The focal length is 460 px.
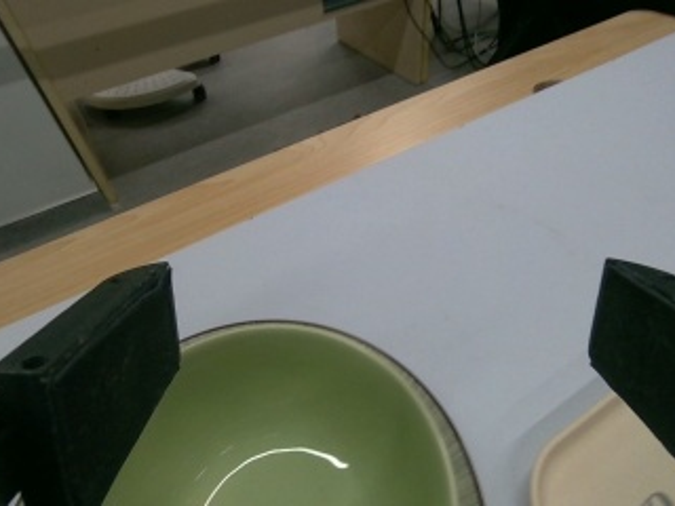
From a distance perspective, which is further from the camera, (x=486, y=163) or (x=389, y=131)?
(x=389, y=131)

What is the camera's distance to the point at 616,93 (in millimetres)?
412

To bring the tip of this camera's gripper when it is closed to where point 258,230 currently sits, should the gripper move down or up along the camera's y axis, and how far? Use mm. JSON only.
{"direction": "up", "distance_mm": 23}

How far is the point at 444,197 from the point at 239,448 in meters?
0.219

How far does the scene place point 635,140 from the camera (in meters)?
0.363

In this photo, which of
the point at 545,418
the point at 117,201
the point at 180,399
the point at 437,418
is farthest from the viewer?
the point at 117,201

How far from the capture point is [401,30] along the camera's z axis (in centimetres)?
156.0

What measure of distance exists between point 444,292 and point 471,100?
270mm

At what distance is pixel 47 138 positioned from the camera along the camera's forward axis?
3.688ft

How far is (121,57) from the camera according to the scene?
111.0 cm

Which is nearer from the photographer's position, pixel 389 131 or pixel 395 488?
pixel 395 488

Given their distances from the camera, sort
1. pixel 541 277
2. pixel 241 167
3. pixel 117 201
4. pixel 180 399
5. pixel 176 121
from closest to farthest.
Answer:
pixel 180 399 → pixel 541 277 → pixel 241 167 → pixel 117 201 → pixel 176 121

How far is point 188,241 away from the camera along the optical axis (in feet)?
1.155

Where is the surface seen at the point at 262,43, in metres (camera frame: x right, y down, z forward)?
(-0.334, -0.936, 2.034)

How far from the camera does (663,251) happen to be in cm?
28.2

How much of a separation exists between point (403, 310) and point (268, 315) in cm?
7.9

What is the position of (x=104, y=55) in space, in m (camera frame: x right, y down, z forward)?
(-0.557, -0.472, 1.085)

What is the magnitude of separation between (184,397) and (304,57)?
1938mm

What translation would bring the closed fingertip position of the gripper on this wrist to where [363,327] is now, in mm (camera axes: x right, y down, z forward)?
(6, 35, 146)

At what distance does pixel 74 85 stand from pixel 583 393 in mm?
1242

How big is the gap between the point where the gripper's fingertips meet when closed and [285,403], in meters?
0.103

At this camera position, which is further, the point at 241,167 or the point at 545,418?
the point at 241,167

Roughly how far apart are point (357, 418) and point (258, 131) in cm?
146.4

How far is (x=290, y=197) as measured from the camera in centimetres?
38.3

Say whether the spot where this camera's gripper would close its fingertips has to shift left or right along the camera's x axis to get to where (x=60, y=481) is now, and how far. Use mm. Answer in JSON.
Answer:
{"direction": "left", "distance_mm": 45}

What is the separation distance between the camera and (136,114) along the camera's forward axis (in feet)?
5.501

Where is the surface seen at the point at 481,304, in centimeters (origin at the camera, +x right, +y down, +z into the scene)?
(8.4, 3.0, 26.6)
